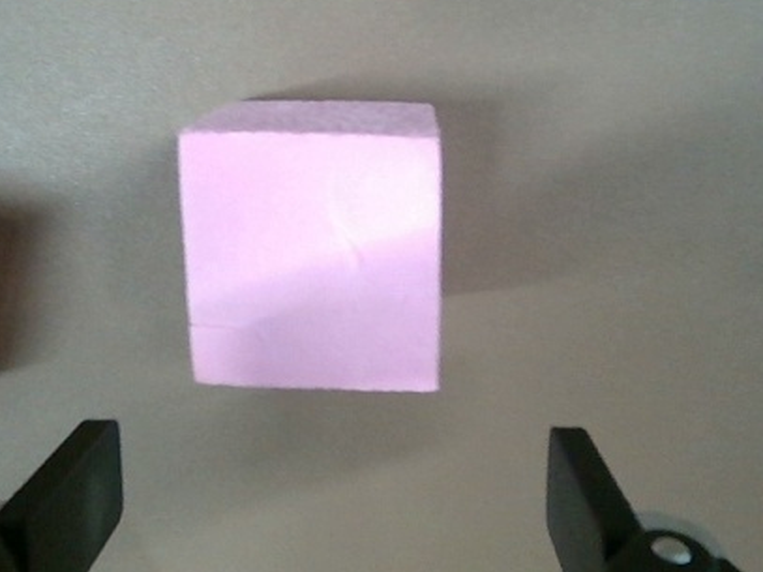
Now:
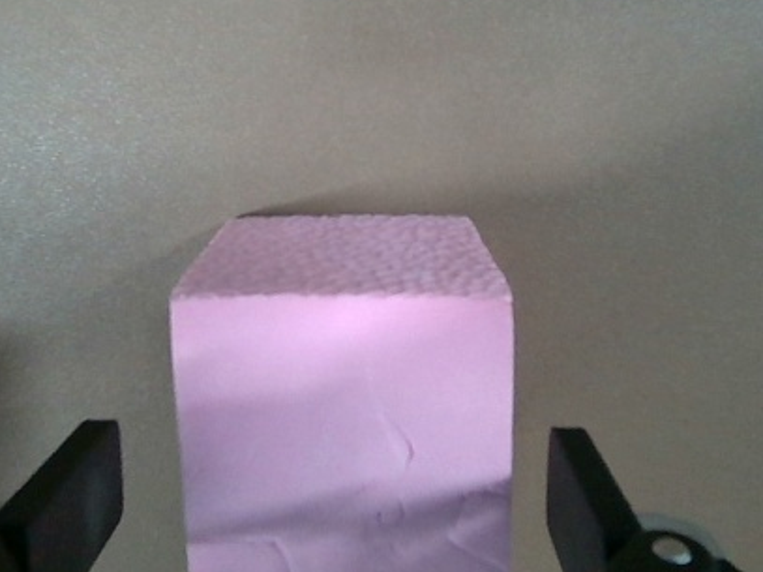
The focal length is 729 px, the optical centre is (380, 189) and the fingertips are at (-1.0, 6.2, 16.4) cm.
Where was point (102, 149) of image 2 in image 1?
[132, 42]
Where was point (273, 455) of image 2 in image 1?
[256, 258]
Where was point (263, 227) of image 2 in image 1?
[260, 105]
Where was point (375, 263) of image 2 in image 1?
[342, 121]
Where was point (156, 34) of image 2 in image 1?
out of view
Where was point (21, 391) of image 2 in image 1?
[67, 241]
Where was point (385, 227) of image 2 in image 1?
[358, 107]
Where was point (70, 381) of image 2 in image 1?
[106, 234]
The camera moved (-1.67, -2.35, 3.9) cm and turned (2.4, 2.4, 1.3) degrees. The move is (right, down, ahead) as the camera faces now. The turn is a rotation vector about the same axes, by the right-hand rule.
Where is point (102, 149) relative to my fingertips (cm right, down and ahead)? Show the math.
Match in image 1: (132, 42)
Lens distortion: small
With the camera's turn undone = (132, 42) rotated by (-2.4, -2.4, -1.3) degrees = (96, 78)
Shift in y = 78 − 149 = -71 px
Pixels from centre = 78 − 189 = -111 px
Depth = (focal length × move down − pixels from centre × move ahead) / shift = (729 × (-2.35) − (-111) × 3.9) / (-71) = (-1713.15 − (-432.9)) / (-71) = -1280.25 / (-71) = 18.0 cm
Right of the camera = (x − centre x) × depth / focal length = (102 − 380) × 18.0 / 729 = -6.9 cm
Down from the camera = (y − centre y) × depth / focal length = (149 − 189) × 18.0 / 729 = -1.0 cm
Offset = (right, down, depth) − fingertips = (-6.9, -1.0, 18.0) − (-1.0, 6.2, 16.4) = (-5.9, -7.2, 1.6) cm
Between the fingers? no
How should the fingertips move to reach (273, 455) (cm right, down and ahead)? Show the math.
Match in image 1: (256, 258)
Lens distortion: small
With the camera's turn undone = (256, 258) rotated by (-2.4, -2.4, -1.3) degrees = (226, 293)
Shift in y = 293 − 455 = -162 px
Pixels from centre = 293 − 189 = 104 px
Depth = (focal length × move down − pixels from centre × move ahead) / shift = (729 × (-2.35) − 104 × 3.9) / (-162) = (-1713.15 − 405.6) / (-162) = -2118.75 / (-162) = 13.1 cm
Right of the camera = (x − centre x) × depth / focal length = (273 − 380) × 13.1 / 729 = -1.9 cm
Down from the camera = (y − centre y) × depth / focal length = (455 − 189) × 13.1 / 729 = 4.8 cm
Offset = (right, down, depth) − fingertips = (-1.9, 4.8, 13.1) − (-1.0, 6.2, 16.4) = (-0.9, -1.4, -3.3) cm
Between the fingers? maybe
